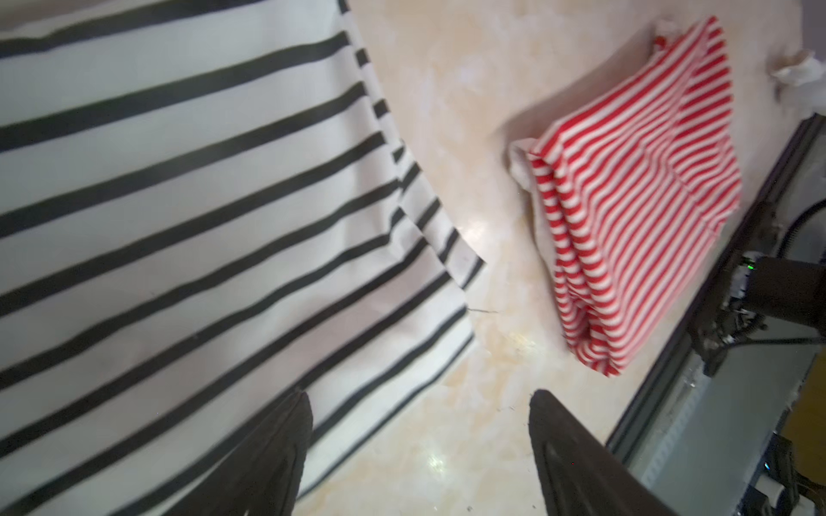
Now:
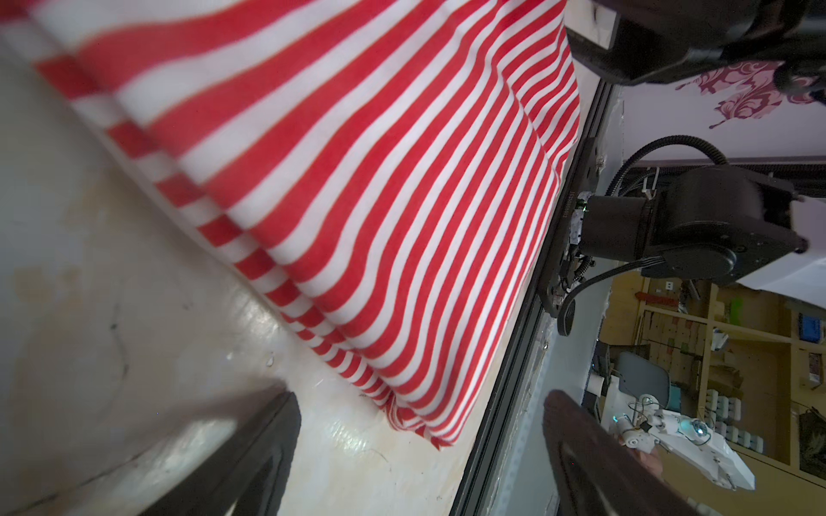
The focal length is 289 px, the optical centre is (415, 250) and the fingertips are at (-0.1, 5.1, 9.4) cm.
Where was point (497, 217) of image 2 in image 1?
[659, 254]
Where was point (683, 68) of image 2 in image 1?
out of view
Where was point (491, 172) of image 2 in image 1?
[660, 227]
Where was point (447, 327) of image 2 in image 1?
[630, 297]
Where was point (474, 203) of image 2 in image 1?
[645, 243]
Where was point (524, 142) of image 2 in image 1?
[686, 209]
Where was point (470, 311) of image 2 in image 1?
[642, 296]
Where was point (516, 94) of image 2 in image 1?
[681, 180]
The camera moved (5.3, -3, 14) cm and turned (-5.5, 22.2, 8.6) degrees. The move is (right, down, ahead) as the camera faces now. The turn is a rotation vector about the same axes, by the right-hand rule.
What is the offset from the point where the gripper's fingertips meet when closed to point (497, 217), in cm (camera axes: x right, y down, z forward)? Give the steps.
Match in image 1: (659, 254)
Lens distortion: small, but non-square pixels can throw off triangulation
Estimated depth ~ 13.7 cm
Right of the camera ~ 3.9 cm
Down from the camera ~ -1.4 cm
From the fingertips = (right, down, depth) - fingertips = (3.9, -1.4, 13.7) - (-0.1, 5.1, 9.4) = (4.0, -6.5, 4.3) cm
If I closed now, would that point be between the fingertips? no
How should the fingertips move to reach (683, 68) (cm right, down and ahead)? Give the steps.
Match in image 1: out of view, so can't triangulate
Estimated depth ~ 14.4 cm
Right of the camera ~ 13.4 cm
Down from the camera ~ -8.5 cm
From the fingertips = (right, down, depth) - fingertips = (13.4, -8.5, 14.4) - (-0.1, 5.1, 9.4) = (13.5, -13.6, 5.0) cm
If I closed now, would that point be between the fingertips? no
